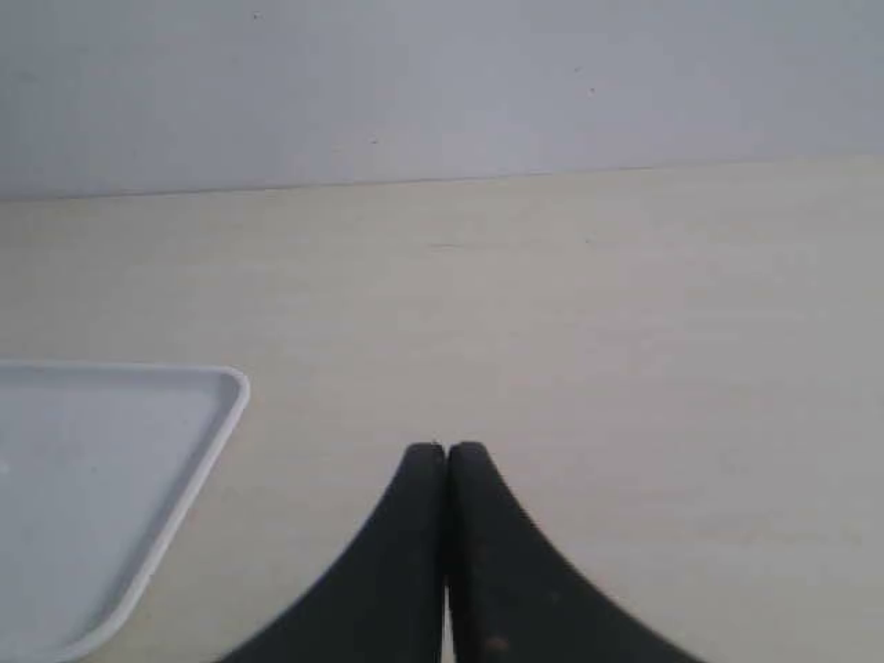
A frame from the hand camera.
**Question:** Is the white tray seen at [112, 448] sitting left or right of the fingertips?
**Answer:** Looks like left.

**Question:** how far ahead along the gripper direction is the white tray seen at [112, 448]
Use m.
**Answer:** 0.234m or so.

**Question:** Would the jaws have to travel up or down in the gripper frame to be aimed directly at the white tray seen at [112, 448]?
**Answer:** Move the gripper down.

